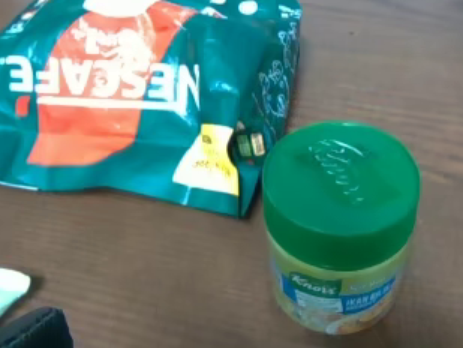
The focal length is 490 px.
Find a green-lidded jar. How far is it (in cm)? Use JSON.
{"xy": [340, 171], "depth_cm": 20.4}
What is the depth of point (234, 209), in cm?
27.4
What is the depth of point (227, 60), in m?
0.281
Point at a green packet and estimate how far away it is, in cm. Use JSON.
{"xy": [122, 95], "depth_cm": 29.2}
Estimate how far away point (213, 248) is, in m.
0.276
